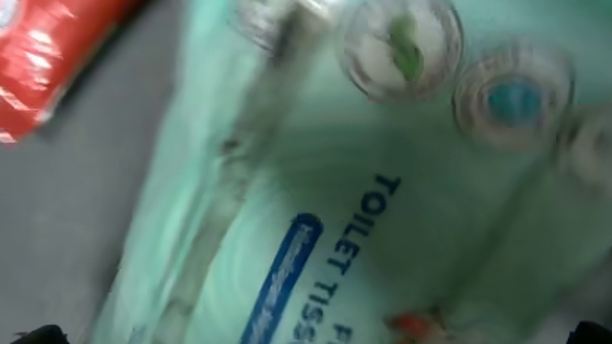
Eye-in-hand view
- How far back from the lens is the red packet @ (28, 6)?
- 8.0cm.
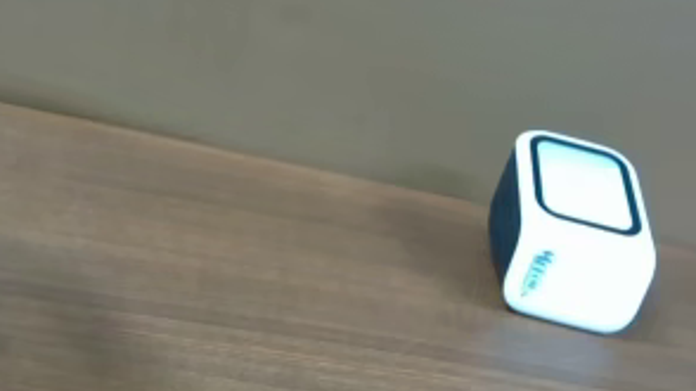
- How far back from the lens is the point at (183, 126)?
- 61.8cm.
